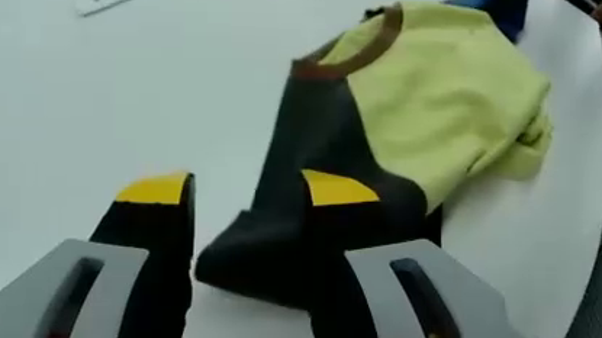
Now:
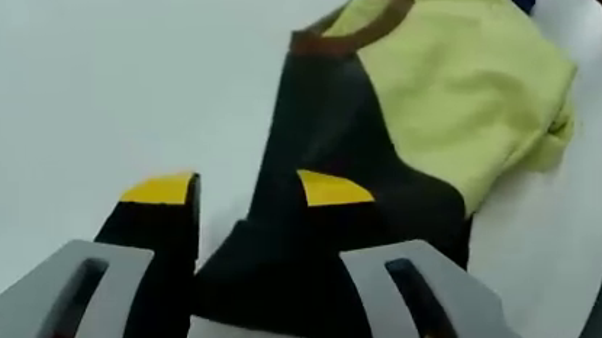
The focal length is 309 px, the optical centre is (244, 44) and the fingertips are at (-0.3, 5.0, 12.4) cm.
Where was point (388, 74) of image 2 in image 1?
[371, 95]
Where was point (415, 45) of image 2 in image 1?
[397, 70]
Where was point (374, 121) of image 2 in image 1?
[357, 134]
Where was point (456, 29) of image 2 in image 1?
[436, 55]
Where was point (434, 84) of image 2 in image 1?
[411, 102]
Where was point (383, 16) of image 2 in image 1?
[372, 45]
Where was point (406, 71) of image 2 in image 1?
[387, 92]
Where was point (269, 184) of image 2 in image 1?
[271, 182]
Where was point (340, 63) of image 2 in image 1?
[332, 86]
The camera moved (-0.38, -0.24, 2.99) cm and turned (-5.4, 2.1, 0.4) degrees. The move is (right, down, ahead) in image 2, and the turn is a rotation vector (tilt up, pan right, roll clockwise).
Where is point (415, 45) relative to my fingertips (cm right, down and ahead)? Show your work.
In image 1: (397, 70)
Lens distortion: too large to triangulate
Estimated depth ~ 17.8 cm
Right of the camera ~ 11.0 cm
Down from the camera ~ 0.1 cm
Offset = (right, down, depth) - fingertips = (11.0, 0.1, 17.8) - (-0.3, 5.0, 12.4) = (11.3, -4.9, 5.4) cm
Between the fingers? no
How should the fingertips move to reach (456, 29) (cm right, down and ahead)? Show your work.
In image 1: (436, 55)
Lens distortion: too large to triangulate
Estimated depth ~ 18.0 cm
Right of the camera ~ 14.9 cm
Down from the camera ~ -1.1 cm
Offset = (right, down, depth) - fingertips = (14.9, -1.1, 18.0) - (-0.3, 5.0, 12.4) = (15.2, -6.1, 5.6) cm
Between the fingers? no
